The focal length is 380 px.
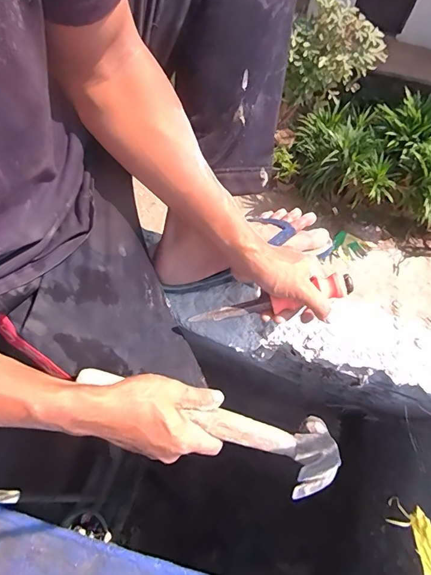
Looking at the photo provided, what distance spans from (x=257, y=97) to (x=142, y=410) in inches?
14.23

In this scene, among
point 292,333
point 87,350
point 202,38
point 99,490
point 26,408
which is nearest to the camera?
point 26,408

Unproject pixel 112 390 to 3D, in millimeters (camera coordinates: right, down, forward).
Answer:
(-99, 100, 372)

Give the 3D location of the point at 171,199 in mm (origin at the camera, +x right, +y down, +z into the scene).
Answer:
(-48, -97, 421)

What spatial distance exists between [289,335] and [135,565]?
0.322 m

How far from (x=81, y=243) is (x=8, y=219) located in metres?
0.084

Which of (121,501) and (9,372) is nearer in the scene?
(9,372)

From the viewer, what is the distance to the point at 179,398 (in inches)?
15.45

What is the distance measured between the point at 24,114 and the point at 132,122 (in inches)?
4.64

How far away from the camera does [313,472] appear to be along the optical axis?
367 millimetres

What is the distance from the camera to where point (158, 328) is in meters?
0.494

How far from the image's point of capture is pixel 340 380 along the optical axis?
60.2cm

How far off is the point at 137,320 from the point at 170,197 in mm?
156

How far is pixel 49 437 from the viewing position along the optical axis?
2.265m

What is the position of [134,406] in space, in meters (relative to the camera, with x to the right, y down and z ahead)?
(-0.078, 0.115, 0.371)

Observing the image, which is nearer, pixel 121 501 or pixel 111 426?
pixel 111 426

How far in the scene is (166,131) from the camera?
37.3 cm

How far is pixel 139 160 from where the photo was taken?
38.8cm

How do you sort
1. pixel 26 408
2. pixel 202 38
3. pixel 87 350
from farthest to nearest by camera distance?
1. pixel 87 350
2. pixel 202 38
3. pixel 26 408

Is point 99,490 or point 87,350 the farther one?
point 99,490

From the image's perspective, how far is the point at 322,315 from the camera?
0.451m

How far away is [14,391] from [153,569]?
8.90 inches

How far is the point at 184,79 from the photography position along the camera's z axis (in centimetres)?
40.0
